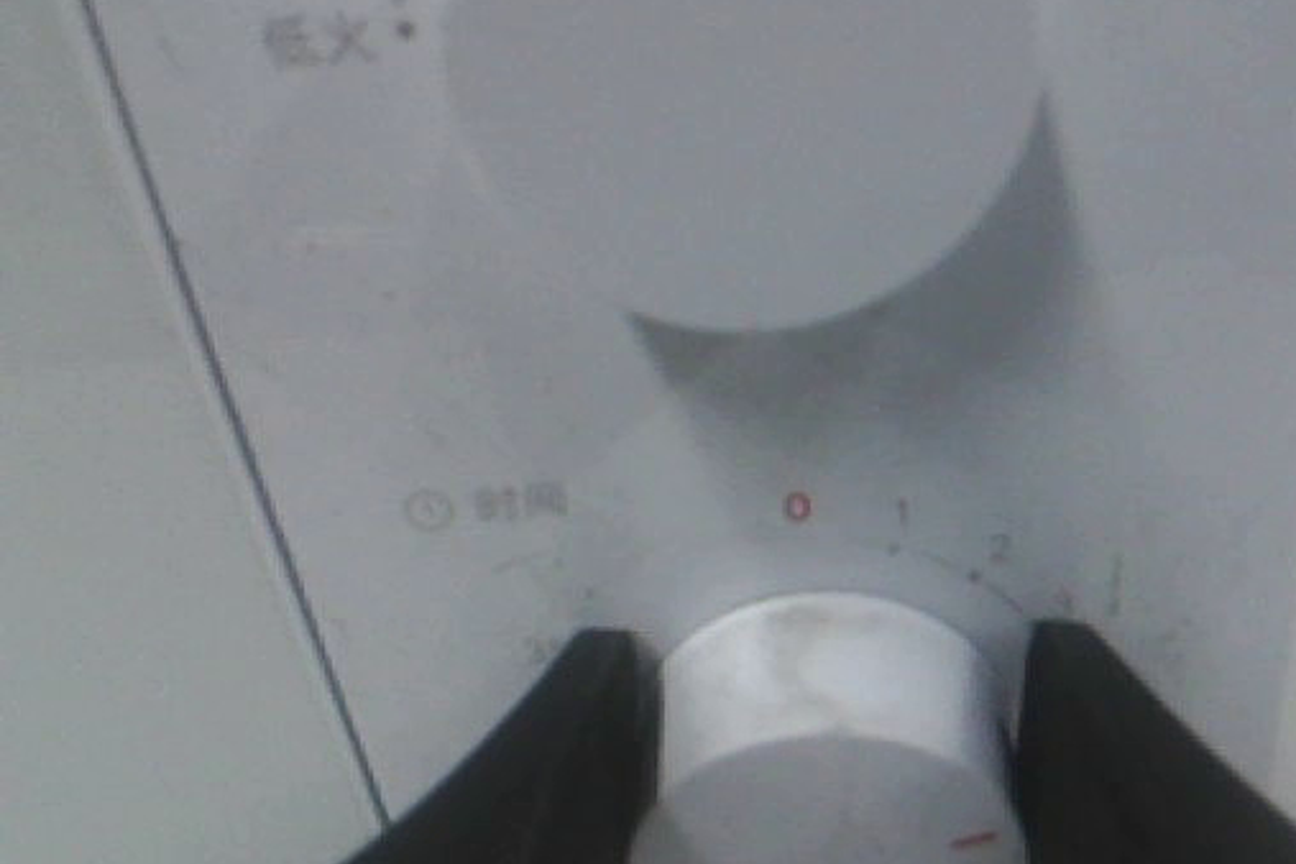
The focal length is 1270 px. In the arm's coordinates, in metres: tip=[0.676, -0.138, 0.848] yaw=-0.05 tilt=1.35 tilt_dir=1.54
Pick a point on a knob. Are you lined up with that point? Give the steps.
Knob: pixel (742, 57)
Spot straight below the gripper: (821, 715)
Error right in the picture ≈ -0.002 m
Error up in the picture ≈ -0.006 m (measured parallel to the ground, though from here the point appears above the landing spot)
Picture right, in the arm's axes = (cos(yaw), sin(yaw)) = (cos(-0.05), sin(-0.05)) = (0.999, -0.050)
Picture up, in the arm's axes = (-sin(yaw), cos(yaw)) = (0.050, 0.999)
Move = error right × picture right + error up × picture up = -0.002 × (0.999, -0.050) + (-0.006) × (0.050, 0.999) = (-0.002, -0.006) m
Target = tip + move = (0.676, -0.138) + (-0.002, -0.006) = (0.674, -0.144) m
Length of the move = √((-0.002)² + (-0.006)²) = 0.006 m
Lined up (within 0.02 m)? 0.006 < 0.02, so yes
